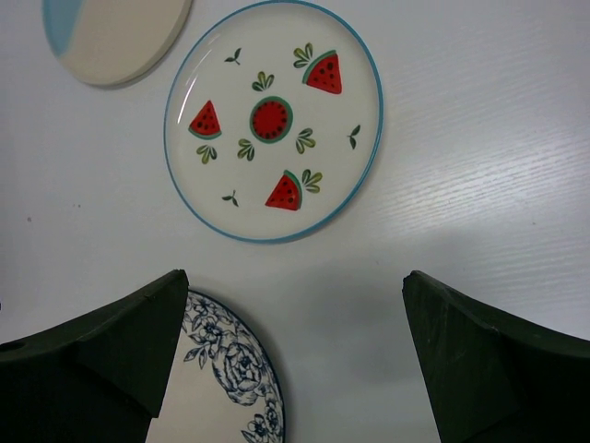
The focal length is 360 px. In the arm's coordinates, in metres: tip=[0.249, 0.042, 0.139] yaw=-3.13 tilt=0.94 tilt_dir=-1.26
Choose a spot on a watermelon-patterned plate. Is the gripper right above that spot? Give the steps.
Watermelon-patterned plate: pixel (273, 125)
Where the gripper would land: (369, 257)
Gap right in the picture ≈ -0.083 m
Gap up in the picture ≈ 0.115 m
Picture right, in the arm's axes = (cos(yaw), sin(yaw)) = (cos(-3.13), sin(-3.13)) = (-1.000, -0.012)
Picture up, in the arm's axes = (-sin(yaw), cos(yaw)) = (0.012, -1.000)
Move = gap right × picture right + gap up × picture up = -0.083 × (-1.000, -0.012) + 0.115 × (0.012, -1.000) = (0.084, -0.114) m
Goal = tip + move = (0.249, 0.042) + (0.084, -0.114) = (0.333, -0.072) m
Length of the move = √(0.084² + (-0.114)²) = 0.142 m
Lined up (within 0.02 m)? 0.142 ≥ 0.02, so no
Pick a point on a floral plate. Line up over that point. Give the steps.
Floral plate: pixel (224, 397)
Where the gripper would land: (369, 257)
Gap right in the picture ≈ -0.134 m
Gap up in the picture ≈ -0.130 m
Picture right, in the arm's axes = (cos(yaw), sin(yaw)) = (cos(-3.13), sin(-3.13)) = (-1.000, -0.012)
Picture up, in the arm's axes = (-sin(yaw), cos(yaw)) = (0.012, -1.000)
Move = gap right × picture right + gap up × picture up = -0.134 × (-1.000, -0.012) + (-0.130) × (0.012, -1.000) = (0.132, 0.132) m
Goal = tip + move = (0.249, 0.042) + (0.132, 0.132) = (0.381, 0.174) m
Length of the move = √(0.132² + 0.132²) = 0.187 m
Lined up before the move (within 0.02 m)? 0.187 ≥ 0.02, so no
